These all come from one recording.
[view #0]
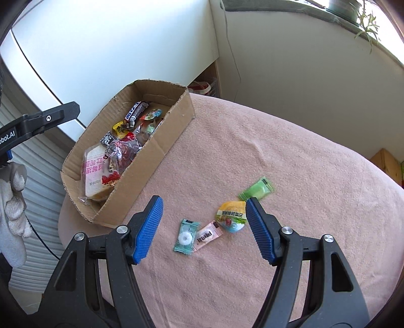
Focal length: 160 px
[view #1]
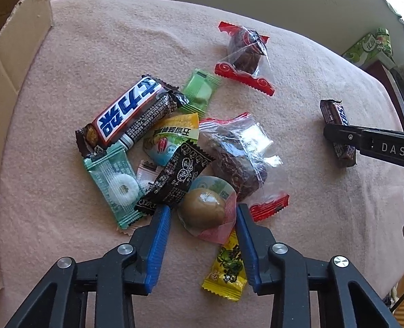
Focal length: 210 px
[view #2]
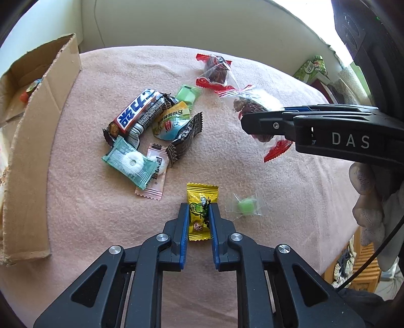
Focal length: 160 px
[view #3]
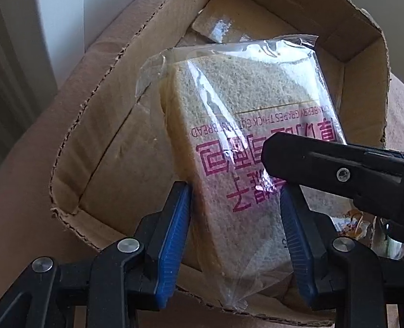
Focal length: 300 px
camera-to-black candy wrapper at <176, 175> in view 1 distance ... 115 mm.
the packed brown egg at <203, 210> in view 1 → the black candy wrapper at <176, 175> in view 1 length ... 25 mm.
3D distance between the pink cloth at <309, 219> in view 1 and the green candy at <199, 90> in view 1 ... 144 mm.
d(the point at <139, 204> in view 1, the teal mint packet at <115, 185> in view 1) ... 18 mm.
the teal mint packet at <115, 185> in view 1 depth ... 115 mm.
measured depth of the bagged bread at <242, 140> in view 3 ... 119 mm.
